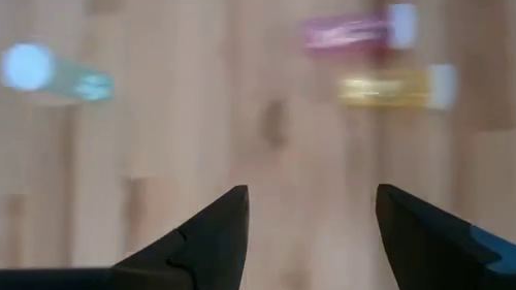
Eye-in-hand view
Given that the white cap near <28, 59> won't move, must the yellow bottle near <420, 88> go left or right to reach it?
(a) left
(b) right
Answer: (a)
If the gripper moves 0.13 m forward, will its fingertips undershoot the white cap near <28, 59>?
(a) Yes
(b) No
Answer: (b)
